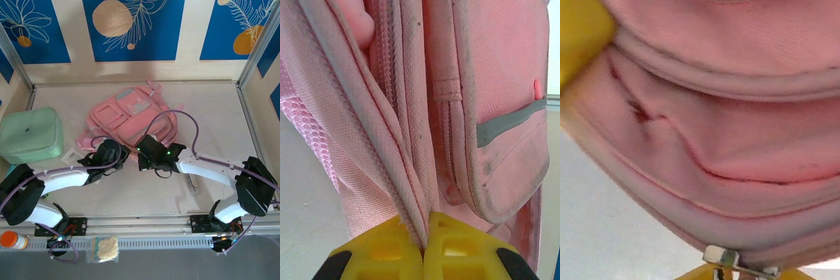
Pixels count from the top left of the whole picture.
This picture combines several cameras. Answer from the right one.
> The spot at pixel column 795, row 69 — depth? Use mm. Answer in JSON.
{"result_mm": 86}
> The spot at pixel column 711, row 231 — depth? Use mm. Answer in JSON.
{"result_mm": 75}
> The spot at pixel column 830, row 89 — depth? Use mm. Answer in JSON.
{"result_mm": 81}
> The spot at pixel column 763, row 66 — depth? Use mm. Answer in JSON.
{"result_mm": 89}
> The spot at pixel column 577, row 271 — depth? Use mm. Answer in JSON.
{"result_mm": 215}
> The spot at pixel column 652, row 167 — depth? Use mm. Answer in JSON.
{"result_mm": 86}
